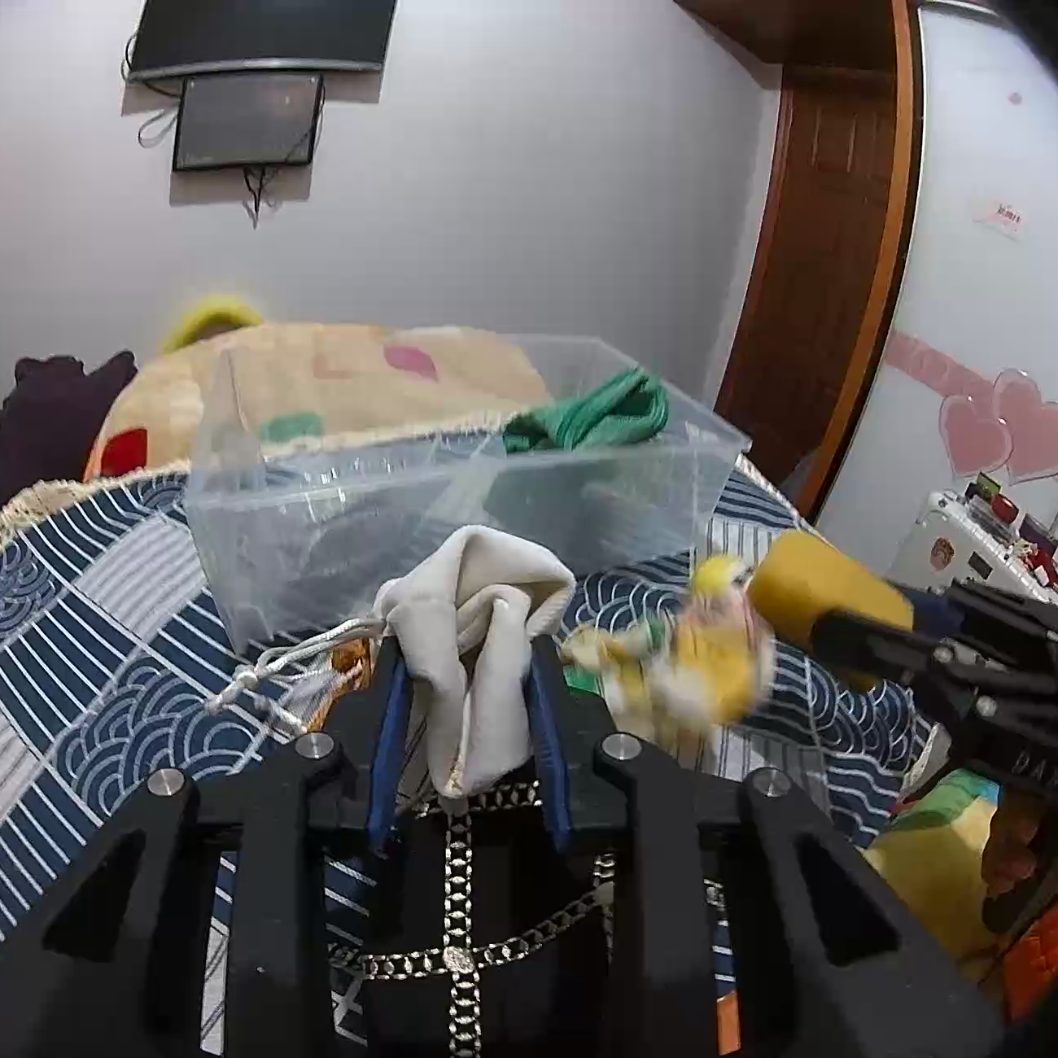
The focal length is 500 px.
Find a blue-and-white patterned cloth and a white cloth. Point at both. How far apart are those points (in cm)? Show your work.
Blue-and-white patterned cloth: pixel (96, 652), depth ≈ 17.4 cm
White cloth: pixel (490, 589), depth ≈ 12.0 cm
Difference in the image plane ≈ 17.8 cm
Depth difference = 17.4 − 12.0 = 5.4 cm
Total distance = √(difference in the image plane² + depth difference²) = √(17.8² + 5.4²) = 18.6 cm
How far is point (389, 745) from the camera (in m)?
0.086
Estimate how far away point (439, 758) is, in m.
0.112
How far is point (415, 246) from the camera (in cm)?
136.7
